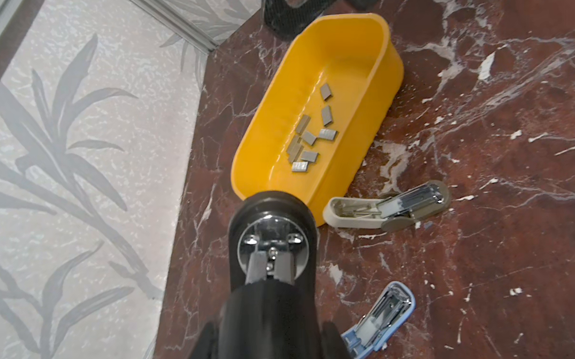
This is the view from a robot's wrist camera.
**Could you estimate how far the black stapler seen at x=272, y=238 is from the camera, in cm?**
Looks like 12.7 centimetres.

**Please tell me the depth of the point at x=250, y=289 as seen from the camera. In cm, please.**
9.3 centimetres from the camera.

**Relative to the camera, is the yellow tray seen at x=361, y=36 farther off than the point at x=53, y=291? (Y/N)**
N.

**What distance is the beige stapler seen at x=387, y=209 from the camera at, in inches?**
About 12.4 inches.

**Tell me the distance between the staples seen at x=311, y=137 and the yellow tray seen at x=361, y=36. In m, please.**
Just about 0.135 metres.

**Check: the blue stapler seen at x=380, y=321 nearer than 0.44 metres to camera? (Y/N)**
Y.

